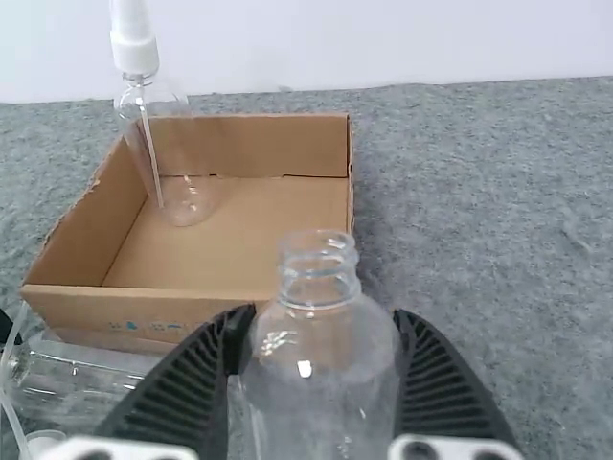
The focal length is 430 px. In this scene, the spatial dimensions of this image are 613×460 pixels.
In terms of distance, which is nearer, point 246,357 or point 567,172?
point 246,357

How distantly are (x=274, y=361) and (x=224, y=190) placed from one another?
23.0 cm

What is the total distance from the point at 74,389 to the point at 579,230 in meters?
0.327

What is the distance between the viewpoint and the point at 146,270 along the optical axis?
279 millimetres

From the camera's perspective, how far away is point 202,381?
0.314 ft

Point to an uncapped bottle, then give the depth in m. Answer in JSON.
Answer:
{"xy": [316, 368], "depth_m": 0.116}

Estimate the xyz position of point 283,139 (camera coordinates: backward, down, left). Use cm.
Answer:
(-31.2, -6.6, 2.3)

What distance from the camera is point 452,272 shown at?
0.275m

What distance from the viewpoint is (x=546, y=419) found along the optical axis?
0.691ft

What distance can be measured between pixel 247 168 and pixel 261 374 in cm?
23.5

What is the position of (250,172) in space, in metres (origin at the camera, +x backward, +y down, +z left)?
(-0.336, -0.046, 0.051)

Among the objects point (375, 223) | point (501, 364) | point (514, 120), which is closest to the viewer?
point (501, 364)

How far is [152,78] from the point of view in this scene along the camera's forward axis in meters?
0.242

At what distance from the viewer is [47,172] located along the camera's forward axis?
1.172 ft

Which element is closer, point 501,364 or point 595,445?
point 595,445

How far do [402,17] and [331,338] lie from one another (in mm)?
366

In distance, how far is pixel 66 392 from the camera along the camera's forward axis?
8.75 inches

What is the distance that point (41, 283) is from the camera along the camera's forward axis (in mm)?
219
